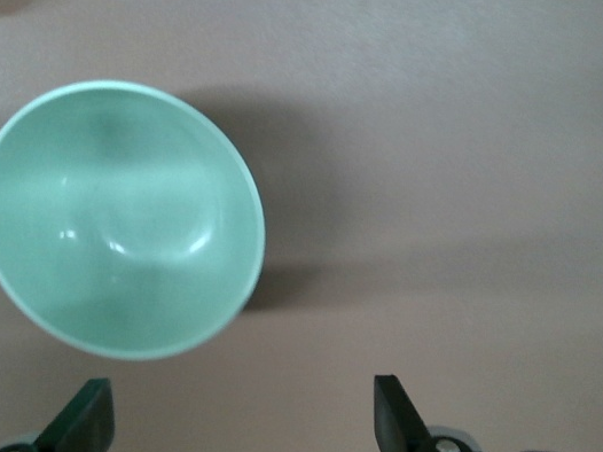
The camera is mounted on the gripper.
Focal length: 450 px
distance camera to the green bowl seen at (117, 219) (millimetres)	258
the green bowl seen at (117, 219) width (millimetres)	140
